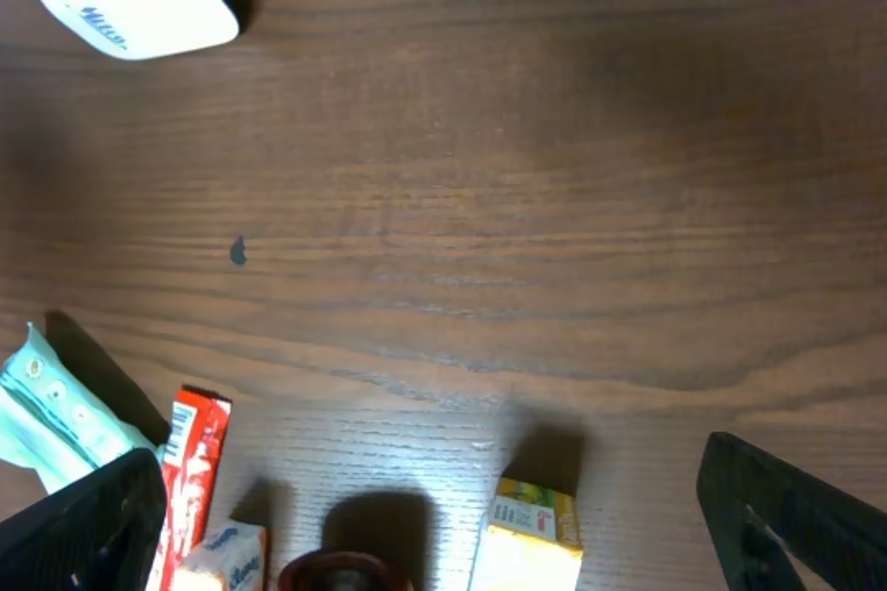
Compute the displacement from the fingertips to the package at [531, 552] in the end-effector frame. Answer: 44 mm right, 108 mm down and 76 mm forward.
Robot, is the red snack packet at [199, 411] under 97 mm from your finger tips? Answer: no
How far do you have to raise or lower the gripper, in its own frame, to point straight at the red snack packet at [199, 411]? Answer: 113 mm down.
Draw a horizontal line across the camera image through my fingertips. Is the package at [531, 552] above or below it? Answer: Below.
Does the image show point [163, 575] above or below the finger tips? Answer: Below.
